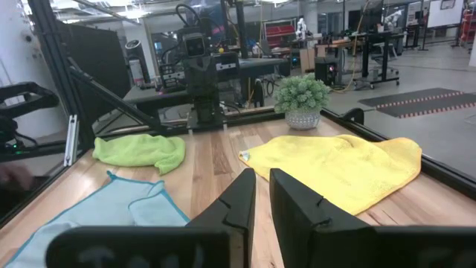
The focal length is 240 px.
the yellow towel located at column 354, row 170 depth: 43.8 cm
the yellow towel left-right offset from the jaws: Right by 20.0 cm
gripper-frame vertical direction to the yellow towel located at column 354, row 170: Down
